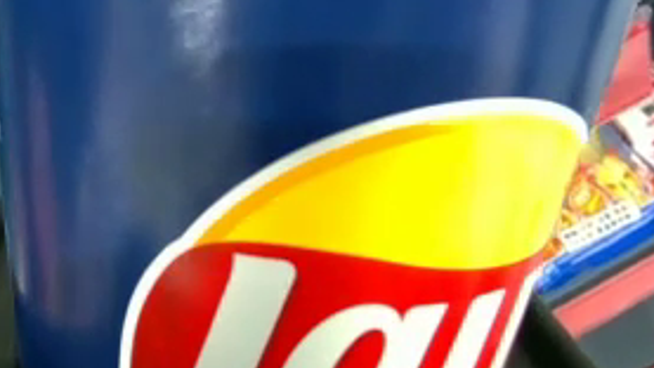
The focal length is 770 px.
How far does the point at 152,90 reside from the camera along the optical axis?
5.1cm

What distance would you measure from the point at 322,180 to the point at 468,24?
1.3 cm

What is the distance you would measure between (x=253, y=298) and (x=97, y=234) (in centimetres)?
1.3

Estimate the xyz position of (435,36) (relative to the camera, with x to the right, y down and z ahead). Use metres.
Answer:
(0.007, -0.009, 0.051)

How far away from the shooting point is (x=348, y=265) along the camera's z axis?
5.6 centimetres

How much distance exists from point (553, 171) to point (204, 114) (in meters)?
0.027

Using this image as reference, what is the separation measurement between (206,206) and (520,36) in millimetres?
23

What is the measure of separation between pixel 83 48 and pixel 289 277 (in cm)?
2.2

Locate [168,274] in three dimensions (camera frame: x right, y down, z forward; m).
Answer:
(-0.012, 0.007, 0.056)

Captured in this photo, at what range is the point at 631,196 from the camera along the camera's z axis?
0.750m

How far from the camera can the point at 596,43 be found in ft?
0.191

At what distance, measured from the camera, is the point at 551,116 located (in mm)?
58

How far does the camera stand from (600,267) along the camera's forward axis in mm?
730

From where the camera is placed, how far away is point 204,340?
58 millimetres

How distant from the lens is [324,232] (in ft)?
0.179

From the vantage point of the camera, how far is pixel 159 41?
0.162ft

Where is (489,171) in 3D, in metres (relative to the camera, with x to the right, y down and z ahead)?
(0.011, -0.001, 0.057)
